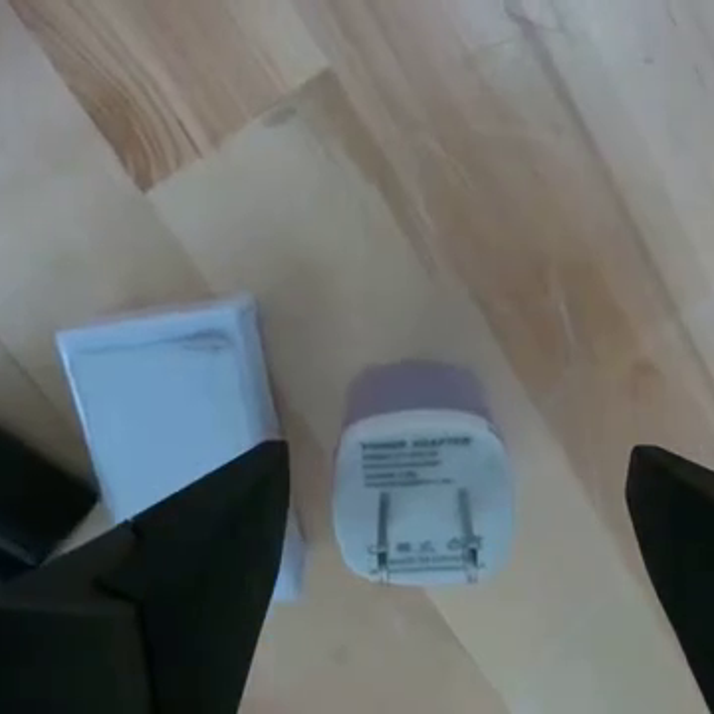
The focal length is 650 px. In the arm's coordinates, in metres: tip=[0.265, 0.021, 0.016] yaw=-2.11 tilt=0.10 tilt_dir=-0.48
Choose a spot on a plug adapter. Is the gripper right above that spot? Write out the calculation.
Plug adapter: at (419, 498)
Where the gripper would land: (464, 471)
Error right in the picture ≈ -0.007 m
Error up in the picture ≈ -0.003 m
Picture right, in the arm's axes = (cos(yaw), sin(yaw)) = (cos(-2.11), sin(-2.11)) = (-0.513, -0.858)
Picture up, in the arm's axes = (-sin(yaw), cos(yaw)) = (0.858, -0.513)
Move = error right · picture right + error up · picture up = -0.007 · (-0.513, -0.858) + (-0.003) · (0.858, -0.513) = (0.001, 0.008) m
New position = tip + move = (0.265, 0.021) + (0.001, 0.008) = (0.266, 0.029) m
Length of the move = √(0.001² + 0.008²) = 0.008 m
Lined up (within 0.02 m)? 0.008 < 0.02, so yes
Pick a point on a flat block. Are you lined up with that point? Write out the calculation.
Flat block: at (177, 407)
Where the gripper would land: (464, 471)
Error right in the picture ≈ -0.053 m
Error up in the picture ≈ 0.007 m
Picture right, in the arm's axes = (cos(yaw), sin(yaw)) = (cos(-2.11), sin(-2.11)) = (-0.513, -0.858)
Picture up, in the arm's axes = (-sin(yaw), cos(yaw)) = (0.858, -0.513)
Move = error right · picture right + error up · picture up = -0.053 · (-0.513, -0.858) + 0.007 · (0.858, -0.513) = (0.033, 0.042) m
New position = tip + move = (0.265, 0.021) + (0.033, 0.042) = (0.298, 0.063) m
Length of the move = √(0.033² + 0.042²) = 0.053 m
Lined up (within 0.02 m)? 0.053 ≥ 0.02, so no
